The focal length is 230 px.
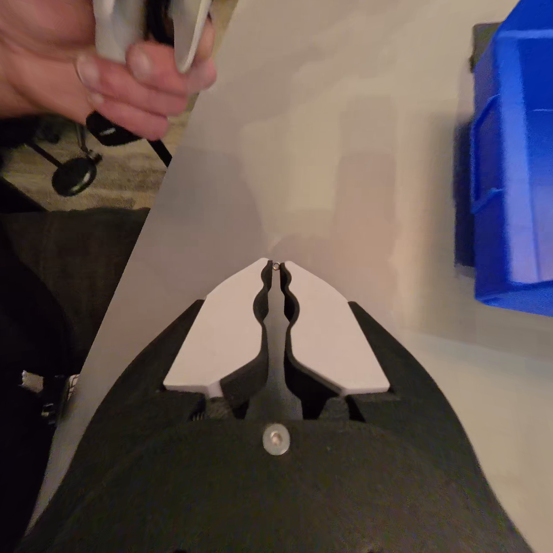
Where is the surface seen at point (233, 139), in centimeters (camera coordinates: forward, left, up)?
(24.7, 4.6, 14.6)

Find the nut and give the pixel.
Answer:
(276, 265)

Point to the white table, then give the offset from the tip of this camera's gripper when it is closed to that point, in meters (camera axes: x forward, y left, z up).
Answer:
(344,149), offset (0.078, -0.065, 0.114)

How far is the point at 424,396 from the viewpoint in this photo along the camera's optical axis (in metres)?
0.063

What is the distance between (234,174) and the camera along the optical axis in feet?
0.761

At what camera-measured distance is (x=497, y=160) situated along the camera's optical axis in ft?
0.473

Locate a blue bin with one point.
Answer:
[514, 167]

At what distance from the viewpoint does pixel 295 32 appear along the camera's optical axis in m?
0.296

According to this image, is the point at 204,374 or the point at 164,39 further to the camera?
the point at 164,39

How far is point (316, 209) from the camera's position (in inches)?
8.10

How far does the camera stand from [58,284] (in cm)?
21.8

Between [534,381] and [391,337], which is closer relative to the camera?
[391,337]

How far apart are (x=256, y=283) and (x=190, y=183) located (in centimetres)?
18.1

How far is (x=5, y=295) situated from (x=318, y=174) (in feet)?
0.896

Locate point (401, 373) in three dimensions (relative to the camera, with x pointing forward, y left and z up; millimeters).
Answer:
(68, -37, -29)

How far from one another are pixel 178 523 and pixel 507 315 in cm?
21.0

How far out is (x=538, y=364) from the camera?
0.479 feet

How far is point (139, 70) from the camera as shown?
0.135m

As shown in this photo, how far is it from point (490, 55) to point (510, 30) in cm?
1.8
